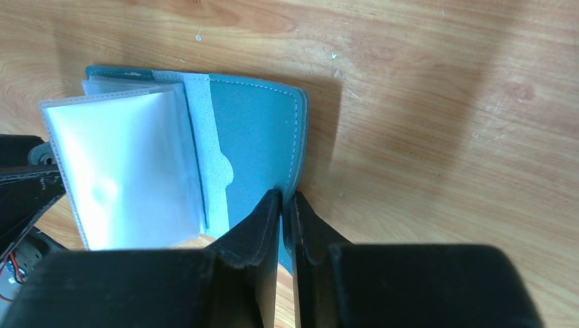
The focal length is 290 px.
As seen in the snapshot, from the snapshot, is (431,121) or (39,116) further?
(39,116)

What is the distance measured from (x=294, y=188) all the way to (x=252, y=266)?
0.287 feet

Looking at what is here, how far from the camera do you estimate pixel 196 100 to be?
0.497ft

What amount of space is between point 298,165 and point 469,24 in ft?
0.270

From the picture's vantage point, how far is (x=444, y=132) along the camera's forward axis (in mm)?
109

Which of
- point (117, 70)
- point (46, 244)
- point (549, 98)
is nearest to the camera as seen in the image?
point (549, 98)

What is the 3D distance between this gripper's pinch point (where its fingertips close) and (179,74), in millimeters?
81

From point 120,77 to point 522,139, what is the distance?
0.198 metres

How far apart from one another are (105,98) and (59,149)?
1.23 inches

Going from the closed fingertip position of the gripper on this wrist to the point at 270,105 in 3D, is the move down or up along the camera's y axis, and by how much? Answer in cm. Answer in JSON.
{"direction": "up", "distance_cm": 4.4}

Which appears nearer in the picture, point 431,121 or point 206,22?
point 431,121

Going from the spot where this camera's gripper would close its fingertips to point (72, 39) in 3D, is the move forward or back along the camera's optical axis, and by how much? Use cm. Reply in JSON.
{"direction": "forward", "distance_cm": 3.5}

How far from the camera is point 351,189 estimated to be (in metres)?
0.135

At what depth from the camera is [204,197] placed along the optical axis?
17.6 cm

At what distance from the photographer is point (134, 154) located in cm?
14.3

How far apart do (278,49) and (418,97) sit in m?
0.060

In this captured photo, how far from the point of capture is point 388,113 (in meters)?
0.115

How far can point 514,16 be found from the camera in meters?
0.088

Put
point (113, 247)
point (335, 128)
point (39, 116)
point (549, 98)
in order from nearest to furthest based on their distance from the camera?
point (549, 98) < point (335, 128) < point (113, 247) < point (39, 116)

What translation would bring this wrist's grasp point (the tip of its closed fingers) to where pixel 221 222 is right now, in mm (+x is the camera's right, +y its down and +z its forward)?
(-34, 19, 30)

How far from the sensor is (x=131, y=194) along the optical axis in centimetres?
14.7

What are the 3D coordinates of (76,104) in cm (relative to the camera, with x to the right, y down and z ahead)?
(-9.4, -2.6, 13.0)

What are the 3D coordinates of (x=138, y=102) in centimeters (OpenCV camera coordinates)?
(-7.1, -2.8, 13.9)

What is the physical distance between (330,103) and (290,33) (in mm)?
33

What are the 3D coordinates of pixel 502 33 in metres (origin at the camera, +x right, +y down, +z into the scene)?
(0.068, -0.040, 0.091)

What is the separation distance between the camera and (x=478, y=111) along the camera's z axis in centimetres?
10.2

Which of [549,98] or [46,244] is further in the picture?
[46,244]
